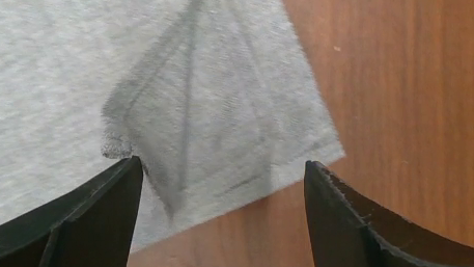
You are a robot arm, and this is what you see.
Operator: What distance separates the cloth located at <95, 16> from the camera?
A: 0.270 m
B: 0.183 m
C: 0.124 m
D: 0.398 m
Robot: B: 0.183 m
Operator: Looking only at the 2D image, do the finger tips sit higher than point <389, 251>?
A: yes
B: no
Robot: A: yes
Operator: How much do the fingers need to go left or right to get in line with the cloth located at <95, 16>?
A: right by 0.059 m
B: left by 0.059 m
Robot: B: left by 0.059 m
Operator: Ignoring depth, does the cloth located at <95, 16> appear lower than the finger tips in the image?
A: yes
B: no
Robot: B: no
